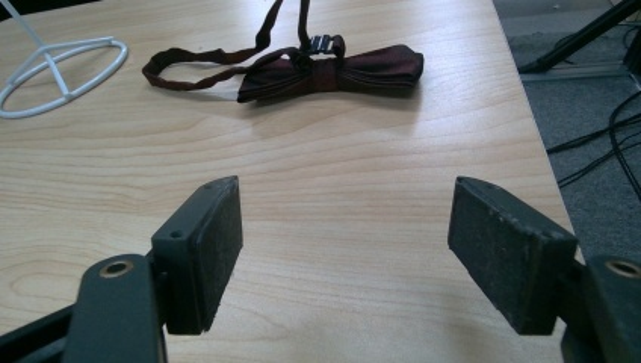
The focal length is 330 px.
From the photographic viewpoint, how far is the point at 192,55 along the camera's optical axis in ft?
0.972

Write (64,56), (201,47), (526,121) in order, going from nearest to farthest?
(526,121)
(201,47)
(64,56)

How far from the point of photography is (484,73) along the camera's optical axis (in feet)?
0.654

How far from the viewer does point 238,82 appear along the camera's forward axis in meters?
0.255

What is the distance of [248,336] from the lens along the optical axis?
0.411ft

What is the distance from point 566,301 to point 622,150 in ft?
3.860

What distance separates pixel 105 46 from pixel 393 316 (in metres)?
0.434

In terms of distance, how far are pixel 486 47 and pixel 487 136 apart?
87 mm

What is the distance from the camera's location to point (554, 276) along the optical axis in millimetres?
67

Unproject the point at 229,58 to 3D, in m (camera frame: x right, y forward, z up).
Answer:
(-0.079, 0.285, 0.107)

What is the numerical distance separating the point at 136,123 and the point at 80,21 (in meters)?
0.373

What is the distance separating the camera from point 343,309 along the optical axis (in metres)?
0.124

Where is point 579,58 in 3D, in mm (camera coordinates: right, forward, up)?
(917, 1151, 434)

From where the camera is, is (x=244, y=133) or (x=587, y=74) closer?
(x=244, y=133)

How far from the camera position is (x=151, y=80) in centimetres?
27.7

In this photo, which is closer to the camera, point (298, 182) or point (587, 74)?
point (298, 182)

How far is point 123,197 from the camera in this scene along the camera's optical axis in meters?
0.193
